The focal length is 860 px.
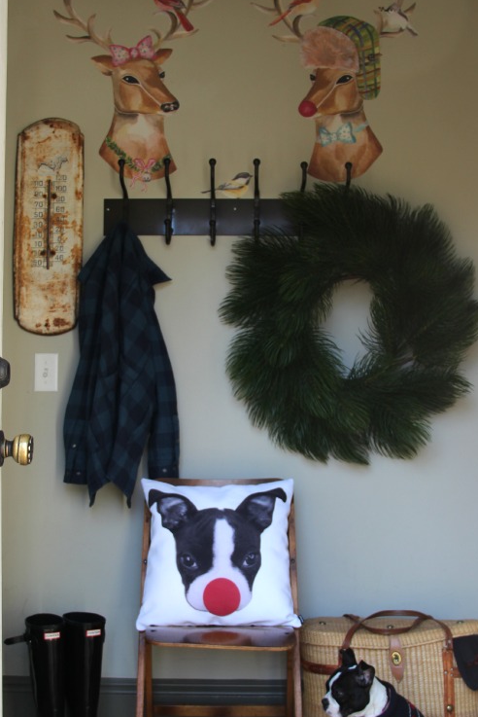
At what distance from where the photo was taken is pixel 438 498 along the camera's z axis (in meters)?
2.93

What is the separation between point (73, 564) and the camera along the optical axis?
2.90 metres

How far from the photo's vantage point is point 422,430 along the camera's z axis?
2.89 m

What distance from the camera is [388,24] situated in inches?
119

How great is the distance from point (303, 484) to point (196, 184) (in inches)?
43.3

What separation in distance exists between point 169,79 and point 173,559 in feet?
5.36

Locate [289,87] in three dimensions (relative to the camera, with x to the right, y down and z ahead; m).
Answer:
(0.17, -0.94, 3.01)

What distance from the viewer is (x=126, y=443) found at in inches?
109

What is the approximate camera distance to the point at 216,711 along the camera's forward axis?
274 cm

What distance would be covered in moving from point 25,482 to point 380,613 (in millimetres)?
1262

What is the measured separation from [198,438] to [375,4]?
162 centimetres

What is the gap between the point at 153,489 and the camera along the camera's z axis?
268cm

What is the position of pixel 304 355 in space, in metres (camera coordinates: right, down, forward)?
(0.22, -0.01, 2.83)

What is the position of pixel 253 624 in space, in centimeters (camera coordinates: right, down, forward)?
(4, 80, 255)

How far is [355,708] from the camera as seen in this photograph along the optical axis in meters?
2.21

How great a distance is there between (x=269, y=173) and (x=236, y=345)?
2.00 feet

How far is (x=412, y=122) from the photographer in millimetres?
3023

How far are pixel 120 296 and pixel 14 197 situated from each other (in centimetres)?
53
